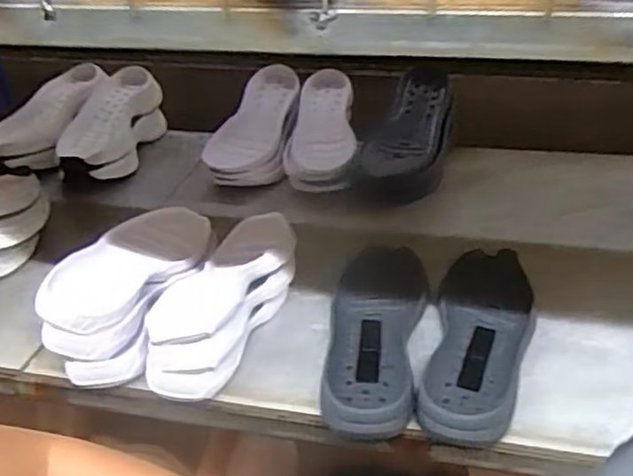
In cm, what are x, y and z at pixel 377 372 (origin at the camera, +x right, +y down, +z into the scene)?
(6.1, 13.4, 64.0)

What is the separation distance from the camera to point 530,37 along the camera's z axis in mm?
387

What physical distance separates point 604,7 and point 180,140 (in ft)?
2.96

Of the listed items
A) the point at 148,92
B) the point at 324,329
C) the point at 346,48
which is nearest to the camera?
the point at 346,48

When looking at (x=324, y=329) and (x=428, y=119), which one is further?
(x=428, y=119)

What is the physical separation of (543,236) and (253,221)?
1.286 feet

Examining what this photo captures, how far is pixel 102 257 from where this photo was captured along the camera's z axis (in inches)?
28.83

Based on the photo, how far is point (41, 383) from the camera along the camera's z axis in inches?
27.00

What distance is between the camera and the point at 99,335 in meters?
0.64

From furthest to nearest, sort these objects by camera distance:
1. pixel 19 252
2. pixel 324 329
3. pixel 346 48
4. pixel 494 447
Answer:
pixel 19 252 → pixel 324 329 → pixel 494 447 → pixel 346 48

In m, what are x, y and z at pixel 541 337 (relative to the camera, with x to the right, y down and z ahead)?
(0.243, 0.107, 0.694)

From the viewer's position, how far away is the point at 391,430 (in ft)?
1.88

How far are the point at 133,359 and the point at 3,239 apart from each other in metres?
0.28

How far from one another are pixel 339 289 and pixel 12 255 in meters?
0.42

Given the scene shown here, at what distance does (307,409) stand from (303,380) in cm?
3.9

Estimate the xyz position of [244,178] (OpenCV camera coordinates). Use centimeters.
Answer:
(-11.3, -9.2, 100.2)

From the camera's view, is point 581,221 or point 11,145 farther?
point 11,145

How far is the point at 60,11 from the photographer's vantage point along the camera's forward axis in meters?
0.45

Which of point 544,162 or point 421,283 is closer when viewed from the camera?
point 421,283

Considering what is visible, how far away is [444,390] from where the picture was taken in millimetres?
612

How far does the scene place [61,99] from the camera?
1.18 m

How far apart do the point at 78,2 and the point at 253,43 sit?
0.420 ft

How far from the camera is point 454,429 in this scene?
1.840 feet
